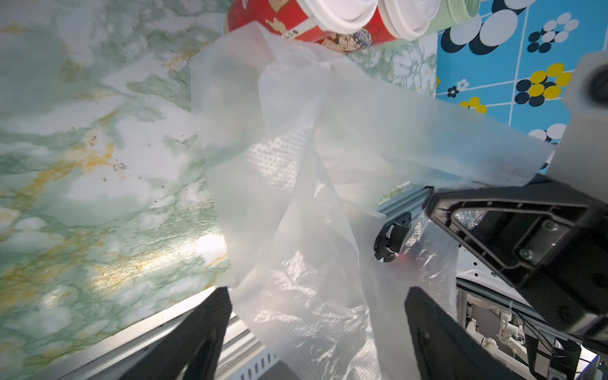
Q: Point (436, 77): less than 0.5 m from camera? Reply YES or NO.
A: NO
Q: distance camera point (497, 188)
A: Approximately 13.6 cm
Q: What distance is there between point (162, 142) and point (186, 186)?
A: Approximately 5.1 cm
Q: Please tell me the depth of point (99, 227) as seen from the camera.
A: Approximately 20.5 cm
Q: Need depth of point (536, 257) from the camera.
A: Approximately 13.2 cm
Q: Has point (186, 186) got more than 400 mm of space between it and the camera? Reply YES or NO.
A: NO
